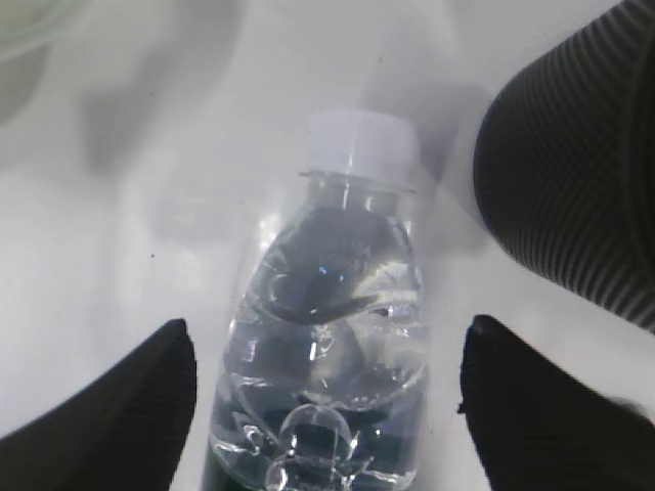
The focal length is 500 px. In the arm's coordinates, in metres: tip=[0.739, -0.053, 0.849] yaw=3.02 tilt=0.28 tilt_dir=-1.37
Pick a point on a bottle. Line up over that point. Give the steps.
Bottle: at (332, 357)
Spot straight below the gripper: (325, 329)
Gap right in the picture: about 0.001 m
Gap up in the picture: about -0.007 m
Picture right, in the arm's axes = (cos(yaw), sin(yaw)) = (cos(3.02), sin(3.02)) = (-0.993, 0.121)
Picture up, in the arm's axes = (-sin(yaw), cos(yaw)) = (-0.121, -0.993)
Move = gap right * picture right + gap up * picture up = 0.001 * (-0.993, 0.121) + (-0.007) * (-0.121, -0.993) = (0.000, 0.007) m
Target = tip + move = (0.739, -0.053) + (0.000, 0.007) = (0.739, -0.046) m
Length of the move = sqrt(0.000^2 + 0.007^2) = 0.007 m
Lined up before the move (within 0.02 m)? 0.007 < 0.02, so yes
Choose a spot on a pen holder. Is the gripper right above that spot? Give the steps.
Pen holder: at (574, 154)
Spot straight below the gripper: (325, 329)
Gap right in the picture: about 0.046 m
Gap up in the picture: about 0.042 m
Picture right, in the arm's axes = (cos(yaw), sin(yaw)) = (cos(3.02), sin(3.02)) = (-0.993, 0.121)
Picture up, in the arm's axes = (-sin(yaw), cos(yaw)) = (-0.121, -0.993)
Move = gap right * picture right + gap up * picture up = 0.046 * (-0.993, 0.121) + 0.042 * (-0.121, -0.993) = (-0.051, -0.036) m
Target = tip + move = (0.739, -0.053) + (-0.051, -0.036) = (0.688, -0.089) m
Length of the move = sqrt((-0.051)^2 + (-0.036)^2) = 0.062 m
Lined up (within 0.02 m)? 0.062 >= 0.02, so no
